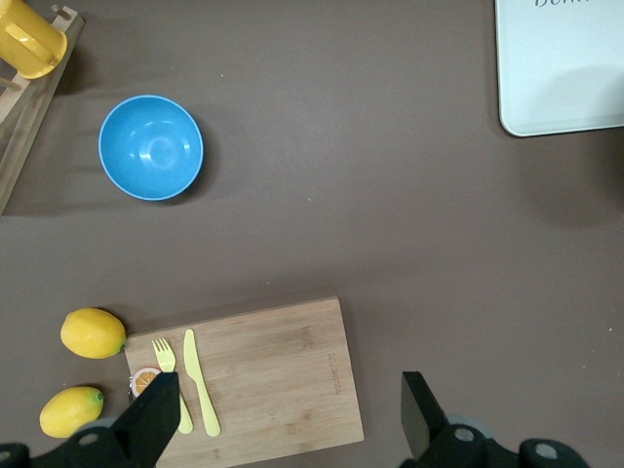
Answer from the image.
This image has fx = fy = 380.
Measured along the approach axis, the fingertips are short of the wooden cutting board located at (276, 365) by 39.3 cm.
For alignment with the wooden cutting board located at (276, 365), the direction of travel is left.
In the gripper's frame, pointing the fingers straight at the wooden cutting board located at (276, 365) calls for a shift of 4.9 cm left and 16.5 cm down.
